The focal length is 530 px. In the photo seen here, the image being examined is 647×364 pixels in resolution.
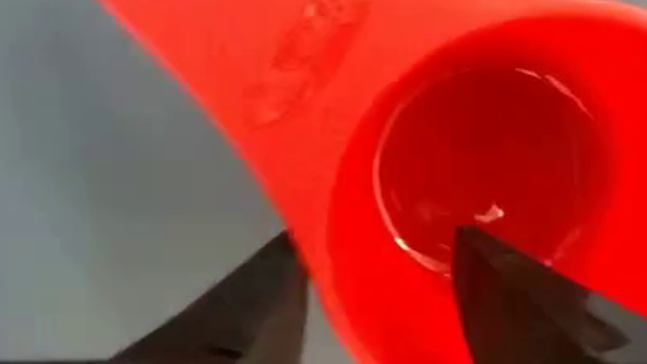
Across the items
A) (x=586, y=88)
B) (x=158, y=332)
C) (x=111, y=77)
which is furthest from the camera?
(x=111, y=77)

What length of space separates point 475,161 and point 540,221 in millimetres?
21

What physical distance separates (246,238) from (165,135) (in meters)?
0.035

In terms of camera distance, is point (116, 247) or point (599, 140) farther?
point (116, 247)

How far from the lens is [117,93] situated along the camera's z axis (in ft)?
0.462

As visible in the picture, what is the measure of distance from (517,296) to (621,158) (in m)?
0.056

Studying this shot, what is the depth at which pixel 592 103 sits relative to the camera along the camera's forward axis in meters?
0.113

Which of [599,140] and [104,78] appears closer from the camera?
[599,140]

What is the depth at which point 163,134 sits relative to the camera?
5.60 inches

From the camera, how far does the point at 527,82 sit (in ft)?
0.378

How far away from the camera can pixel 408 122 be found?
0.119 meters

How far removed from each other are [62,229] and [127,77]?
49 millimetres

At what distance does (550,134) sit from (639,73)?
0.072 ft

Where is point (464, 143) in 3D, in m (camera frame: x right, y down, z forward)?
(0.032, -0.009, 0.120)

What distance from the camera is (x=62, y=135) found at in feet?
0.478

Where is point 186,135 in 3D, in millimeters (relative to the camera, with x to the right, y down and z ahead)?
(-36, -12, 141)

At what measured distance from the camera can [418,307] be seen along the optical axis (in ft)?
0.373

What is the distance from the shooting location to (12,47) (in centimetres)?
14.0

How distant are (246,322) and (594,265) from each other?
8.5 centimetres

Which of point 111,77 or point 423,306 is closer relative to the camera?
point 423,306

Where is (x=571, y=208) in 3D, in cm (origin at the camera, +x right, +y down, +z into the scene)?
(5.7, 0.6, 12.0)

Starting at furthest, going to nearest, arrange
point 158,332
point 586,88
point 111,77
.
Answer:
point 111,77, point 586,88, point 158,332

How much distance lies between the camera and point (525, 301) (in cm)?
7.5
